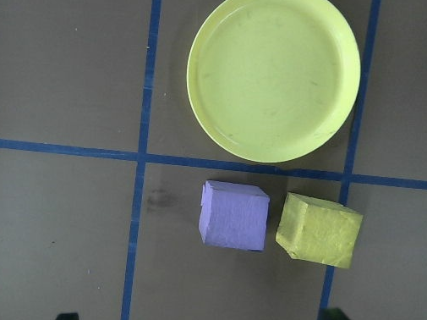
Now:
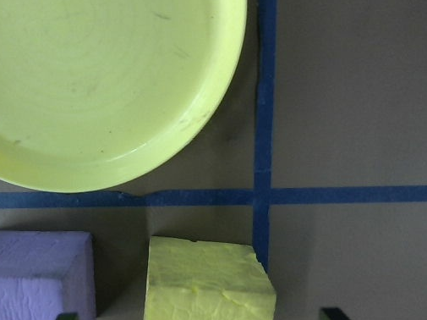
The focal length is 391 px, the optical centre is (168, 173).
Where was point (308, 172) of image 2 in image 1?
[371, 167]
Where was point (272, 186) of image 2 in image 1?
[352, 173]
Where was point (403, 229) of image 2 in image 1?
[415, 203]
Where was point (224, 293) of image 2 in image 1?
[340, 212]
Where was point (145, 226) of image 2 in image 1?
[286, 186]
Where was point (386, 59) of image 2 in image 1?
[415, 116]
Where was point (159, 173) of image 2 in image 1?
[297, 159]
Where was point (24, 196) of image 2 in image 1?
[227, 164]
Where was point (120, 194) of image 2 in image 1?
[276, 168]
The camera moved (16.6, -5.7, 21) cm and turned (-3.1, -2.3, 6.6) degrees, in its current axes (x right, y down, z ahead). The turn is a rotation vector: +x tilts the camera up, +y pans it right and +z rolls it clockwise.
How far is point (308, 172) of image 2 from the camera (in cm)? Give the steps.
Same point in image 1: (371, 167)
Lens distortion: small
Corrected for the turn = (371, 167) rotated by (3.1, 2.3, -6.6) degrees = (389, 121)
Shift in x = 389 - 308 = 81 px
Pixels from centre = 389 - 168 = 221 px
Depth = (focal length * move right - pixels from centre * move ahead) / shift = (391 * 16.6 - 221 * 21) / 81 = (6490.6 - 4641) / 81 = 1849.6 / 81 = 22.8 cm
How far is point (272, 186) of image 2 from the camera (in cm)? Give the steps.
Same point in image 1: (352, 173)
Lens distortion: small
Corrected for the turn = (352, 173) rotated by (3.1, 2.3, -6.6) degrees = (370, 129)
Shift in x = 370 - 272 = 98 px
Pixels from centre = 370 - 168 = 202 px
Depth = (focal length * move right - pixels from centre * move ahead) / shift = (391 * 16.6 - 202 * 21) / 98 = (6490.6 - 4242) / 98 = 2248.6 / 98 = 22.9 cm
